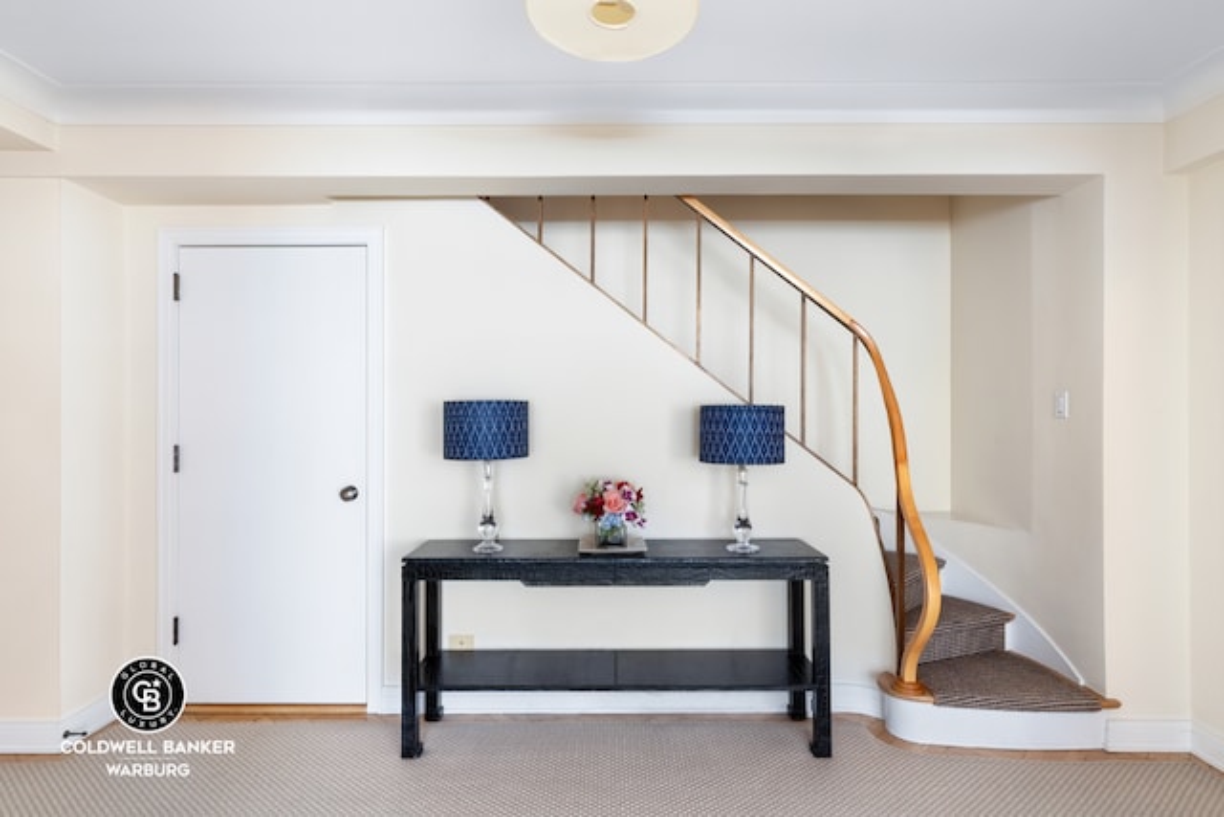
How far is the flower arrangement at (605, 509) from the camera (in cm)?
284.0
